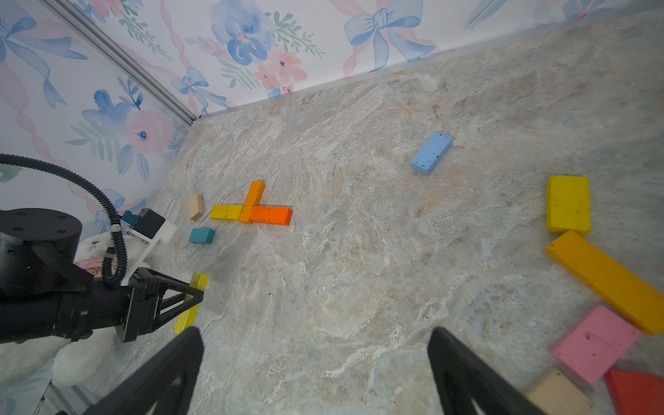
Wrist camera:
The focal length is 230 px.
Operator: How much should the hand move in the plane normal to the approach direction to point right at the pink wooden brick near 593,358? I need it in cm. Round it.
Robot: Right by 25cm, down by 12cm
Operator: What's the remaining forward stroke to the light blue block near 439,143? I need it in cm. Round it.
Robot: 30cm
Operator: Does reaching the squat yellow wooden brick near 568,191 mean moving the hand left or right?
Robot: Right
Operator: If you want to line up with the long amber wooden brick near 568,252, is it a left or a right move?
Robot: Right
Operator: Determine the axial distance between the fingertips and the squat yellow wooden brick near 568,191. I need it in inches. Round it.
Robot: 7in
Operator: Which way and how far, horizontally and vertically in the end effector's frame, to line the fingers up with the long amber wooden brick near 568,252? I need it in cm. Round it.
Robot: Right by 26cm, down by 6cm
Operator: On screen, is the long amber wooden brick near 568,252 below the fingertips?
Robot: No
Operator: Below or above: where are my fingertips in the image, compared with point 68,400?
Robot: Above
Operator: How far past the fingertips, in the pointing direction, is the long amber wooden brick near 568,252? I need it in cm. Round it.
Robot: 14cm
